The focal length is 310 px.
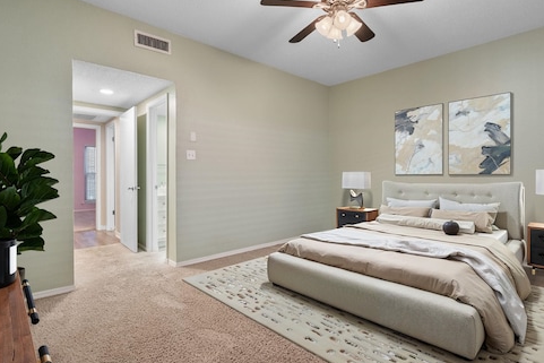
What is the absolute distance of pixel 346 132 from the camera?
211 inches

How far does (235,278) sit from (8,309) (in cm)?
227

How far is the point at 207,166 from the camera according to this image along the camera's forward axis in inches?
156

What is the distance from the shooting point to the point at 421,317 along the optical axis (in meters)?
1.93

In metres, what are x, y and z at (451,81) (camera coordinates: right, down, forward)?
(2.39, -1.33, 4.07)

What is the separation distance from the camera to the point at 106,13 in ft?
10.2

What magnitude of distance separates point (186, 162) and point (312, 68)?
2453 millimetres

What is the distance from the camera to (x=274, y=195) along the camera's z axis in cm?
477

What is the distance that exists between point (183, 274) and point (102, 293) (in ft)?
2.63

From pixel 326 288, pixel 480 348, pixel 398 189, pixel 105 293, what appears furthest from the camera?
pixel 398 189

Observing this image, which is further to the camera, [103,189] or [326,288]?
[103,189]

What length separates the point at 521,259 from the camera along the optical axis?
10.9ft

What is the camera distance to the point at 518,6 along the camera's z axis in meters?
2.97

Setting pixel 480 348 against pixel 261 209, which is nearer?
pixel 480 348

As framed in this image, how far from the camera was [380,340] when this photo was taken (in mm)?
2033

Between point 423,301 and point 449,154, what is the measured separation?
9.22 feet

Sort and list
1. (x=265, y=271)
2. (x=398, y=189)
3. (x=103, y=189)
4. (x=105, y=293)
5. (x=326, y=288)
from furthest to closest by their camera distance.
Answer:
(x=103, y=189)
(x=398, y=189)
(x=265, y=271)
(x=105, y=293)
(x=326, y=288)

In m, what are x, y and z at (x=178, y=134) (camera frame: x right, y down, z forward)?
(-1.11, -0.57, 3.67)

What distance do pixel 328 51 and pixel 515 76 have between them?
7.28ft

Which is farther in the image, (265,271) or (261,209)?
(261,209)

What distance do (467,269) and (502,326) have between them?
362mm

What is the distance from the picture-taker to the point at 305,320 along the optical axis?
230 centimetres

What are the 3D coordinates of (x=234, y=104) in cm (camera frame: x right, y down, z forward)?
(-51, -106, 422)
